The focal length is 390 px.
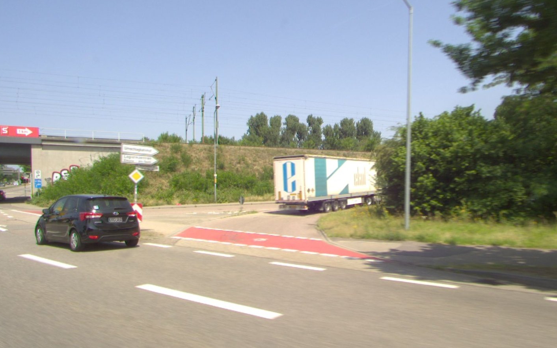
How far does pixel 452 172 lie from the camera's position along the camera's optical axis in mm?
18115

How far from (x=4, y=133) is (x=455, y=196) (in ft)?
147

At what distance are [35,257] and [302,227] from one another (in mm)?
12057

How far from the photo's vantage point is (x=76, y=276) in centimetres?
787

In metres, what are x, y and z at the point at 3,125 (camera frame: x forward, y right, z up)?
(43.33, -27.98, 4.69)

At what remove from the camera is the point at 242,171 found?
4628cm

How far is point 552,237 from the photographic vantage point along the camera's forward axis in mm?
10699

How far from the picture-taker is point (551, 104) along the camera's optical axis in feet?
48.8

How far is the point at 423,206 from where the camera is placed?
17.5m

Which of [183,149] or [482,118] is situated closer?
[482,118]

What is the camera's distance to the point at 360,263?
950 cm

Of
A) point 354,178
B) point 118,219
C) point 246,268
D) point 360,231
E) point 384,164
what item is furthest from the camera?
point 354,178

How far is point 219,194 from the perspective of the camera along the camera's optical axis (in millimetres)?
38783

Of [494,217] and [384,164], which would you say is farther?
[384,164]

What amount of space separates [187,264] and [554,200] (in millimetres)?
14491

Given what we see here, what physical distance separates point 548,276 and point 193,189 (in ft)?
110

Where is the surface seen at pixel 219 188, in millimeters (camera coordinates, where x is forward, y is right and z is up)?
(41549, -6114, -1571)

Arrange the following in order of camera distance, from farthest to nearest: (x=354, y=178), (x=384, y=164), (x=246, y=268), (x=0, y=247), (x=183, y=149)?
(x=183, y=149) → (x=354, y=178) → (x=384, y=164) → (x=0, y=247) → (x=246, y=268)

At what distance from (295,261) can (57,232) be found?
24.9 feet

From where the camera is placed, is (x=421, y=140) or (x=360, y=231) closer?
(x=360, y=231)

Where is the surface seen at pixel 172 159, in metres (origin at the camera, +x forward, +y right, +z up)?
(43.26, -11.30, 1.40)

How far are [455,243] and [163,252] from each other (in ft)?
29.1

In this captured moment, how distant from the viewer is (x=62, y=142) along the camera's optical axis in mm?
44920
